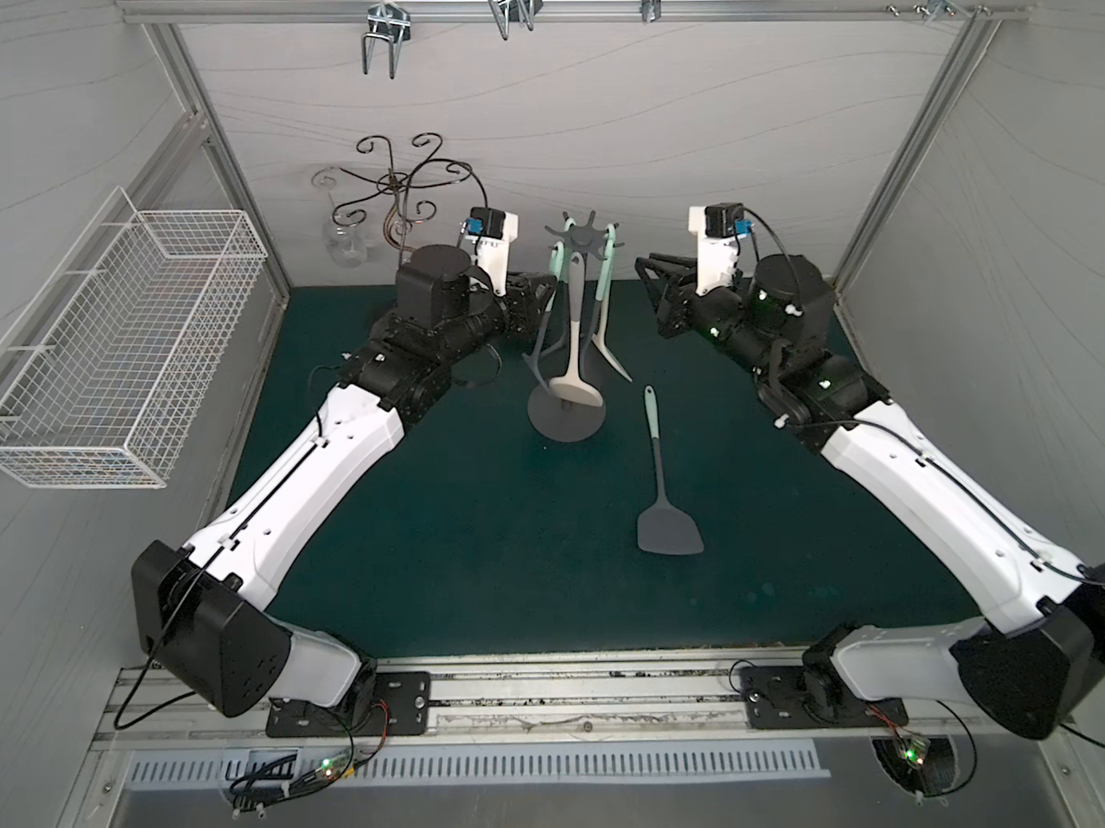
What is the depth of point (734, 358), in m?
0.589
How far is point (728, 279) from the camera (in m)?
0.607
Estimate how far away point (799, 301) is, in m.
0.496
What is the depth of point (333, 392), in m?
0.514
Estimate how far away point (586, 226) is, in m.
0.751
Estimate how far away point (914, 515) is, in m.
0.473
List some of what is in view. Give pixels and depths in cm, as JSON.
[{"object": "grey spatula mint handle", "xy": [664, 529], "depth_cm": 88.6}, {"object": "aluminium base rail", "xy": [520, 698], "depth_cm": 76.0}]
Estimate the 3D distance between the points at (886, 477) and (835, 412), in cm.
6.3
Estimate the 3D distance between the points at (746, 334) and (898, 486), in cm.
18.1
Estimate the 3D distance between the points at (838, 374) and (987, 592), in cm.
19.3
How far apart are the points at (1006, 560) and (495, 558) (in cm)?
63.0
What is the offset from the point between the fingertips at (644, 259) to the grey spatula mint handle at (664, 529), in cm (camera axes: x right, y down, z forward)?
6.5, 38.3, 19.3
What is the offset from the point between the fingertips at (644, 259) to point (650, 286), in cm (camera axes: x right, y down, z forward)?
0.3, 3.4, -2.3
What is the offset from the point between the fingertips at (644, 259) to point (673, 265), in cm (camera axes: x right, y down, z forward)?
2.2, 1.5, -5.7
